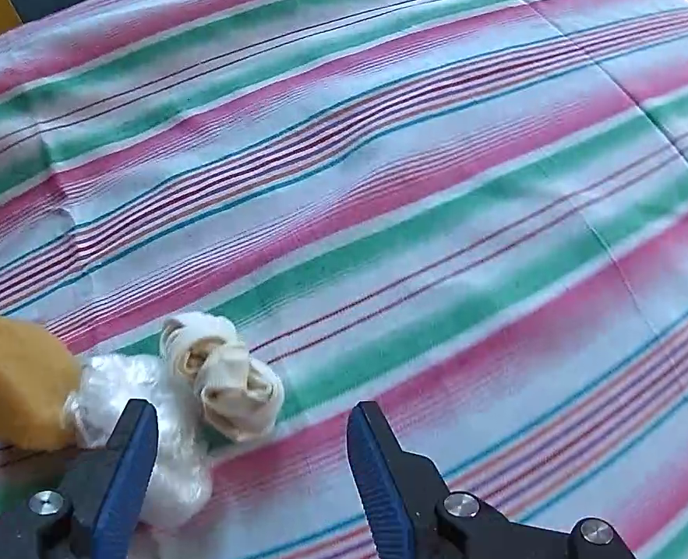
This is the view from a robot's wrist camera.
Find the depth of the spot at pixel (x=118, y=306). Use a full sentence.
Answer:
In this image, the depth of the spot at pixel (x=118, y=306) is roughly 20.1 cm.
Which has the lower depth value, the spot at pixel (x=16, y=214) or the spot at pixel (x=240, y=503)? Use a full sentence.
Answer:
When the spot at pixel (x=16, y=214) and the spot at pixel (x=240, y=503) are compared by distance to the camera, the closer is the spot at pixel (x=240, y=503).
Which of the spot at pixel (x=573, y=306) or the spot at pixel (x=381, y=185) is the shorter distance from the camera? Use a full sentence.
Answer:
In the depth comparison of the spot at pixel (x=573, y=306) and the spot at pixel (x=381, y=185), the closer one is the spot at pixel (x=573, y=306).
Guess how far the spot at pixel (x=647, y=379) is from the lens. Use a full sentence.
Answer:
The distance between the lens and the spot at pixel (x=647, y=379) is 17.2 cm.
